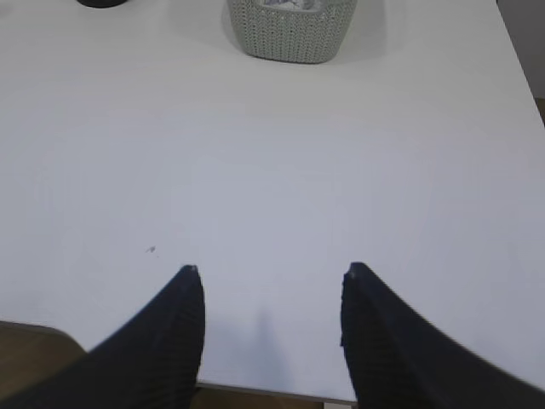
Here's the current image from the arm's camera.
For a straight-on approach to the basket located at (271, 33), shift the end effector 1 centimetre right and 4 centimetres up.
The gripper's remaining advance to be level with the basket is 40 centimetres.
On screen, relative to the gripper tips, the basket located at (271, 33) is higher.
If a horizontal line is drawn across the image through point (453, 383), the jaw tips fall above it.
